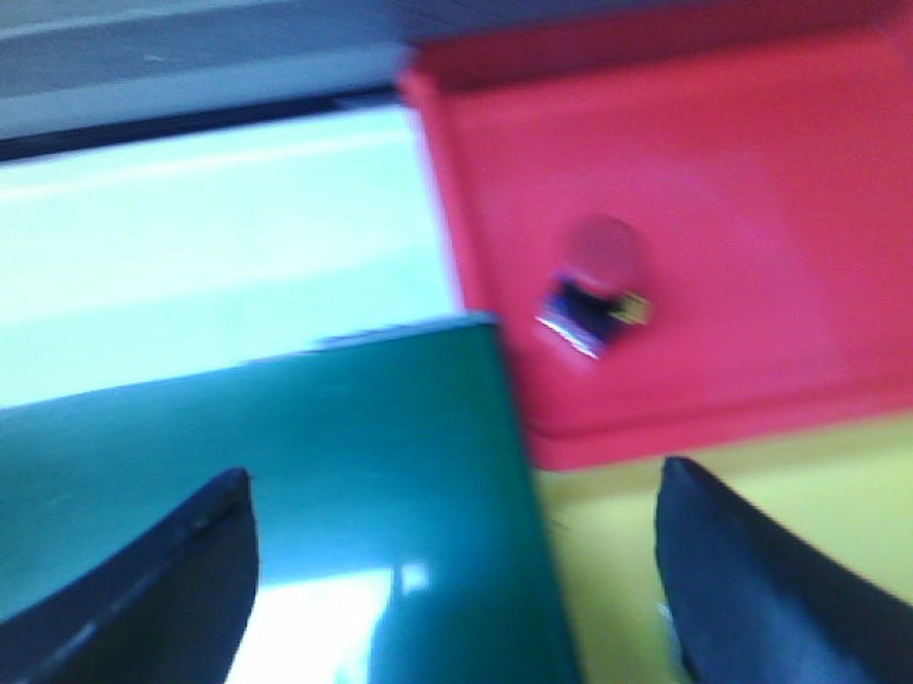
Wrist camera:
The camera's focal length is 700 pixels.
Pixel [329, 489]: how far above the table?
About 0.067 m

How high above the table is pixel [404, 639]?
About 0.066 m

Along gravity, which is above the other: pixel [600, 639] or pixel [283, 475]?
Pixel [283, 475]

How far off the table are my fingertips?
About 0.227 m

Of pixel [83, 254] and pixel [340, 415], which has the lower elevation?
Pixel [83, 254]

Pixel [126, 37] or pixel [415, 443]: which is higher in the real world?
Pixel [126, 37]

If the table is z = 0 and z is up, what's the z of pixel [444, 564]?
About 0.066 m

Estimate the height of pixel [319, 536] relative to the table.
About 0.067 m

